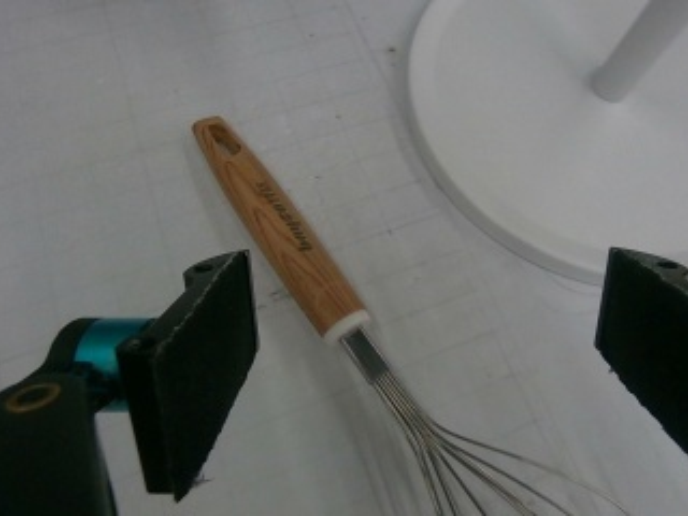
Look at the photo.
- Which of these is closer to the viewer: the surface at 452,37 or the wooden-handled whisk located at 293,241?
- The wooden-handled whisk located at 293,241
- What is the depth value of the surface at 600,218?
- 8.0in
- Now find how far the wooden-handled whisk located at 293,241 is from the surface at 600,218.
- 5.4in
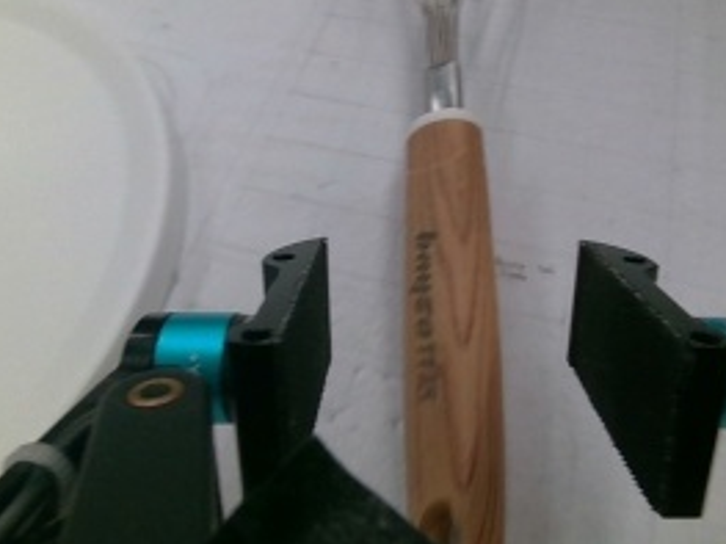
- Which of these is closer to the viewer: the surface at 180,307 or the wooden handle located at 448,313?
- The wooden handle located at 448,313
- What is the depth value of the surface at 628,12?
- 8.0in
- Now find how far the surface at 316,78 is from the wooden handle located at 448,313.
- 4.1in
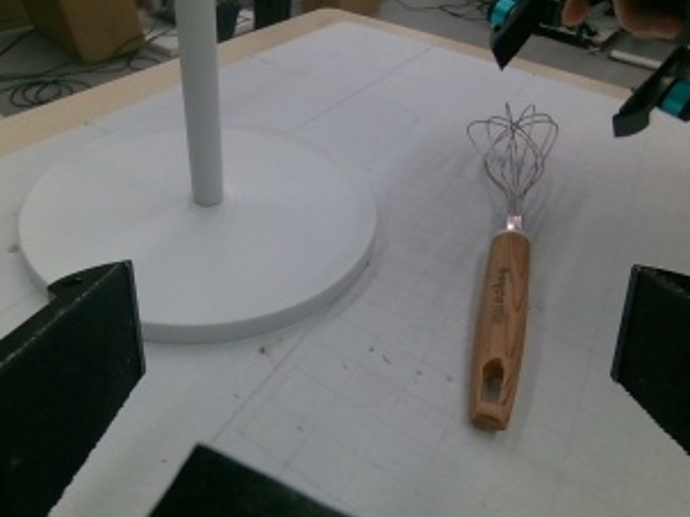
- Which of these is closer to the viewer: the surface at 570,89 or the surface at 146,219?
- The surface at 146,219
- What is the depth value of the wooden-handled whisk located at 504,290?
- 10.0in
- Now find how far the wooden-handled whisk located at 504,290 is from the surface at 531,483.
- 3.6in
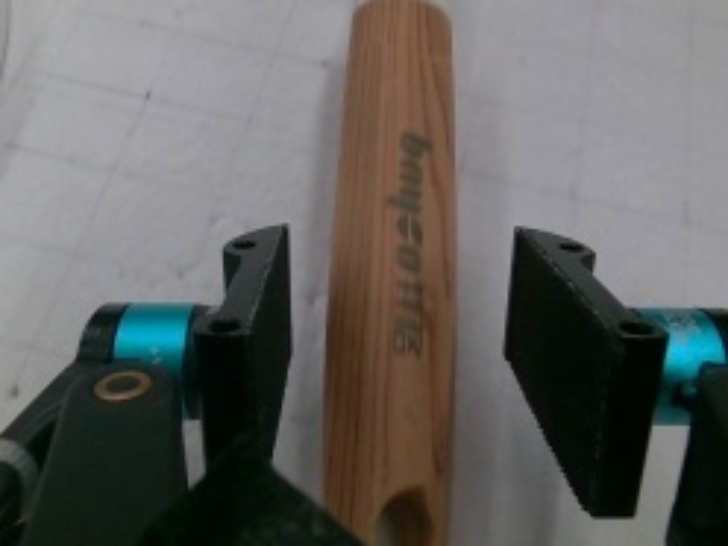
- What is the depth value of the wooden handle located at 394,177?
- 4.4in
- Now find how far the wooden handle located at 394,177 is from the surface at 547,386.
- 1.7in
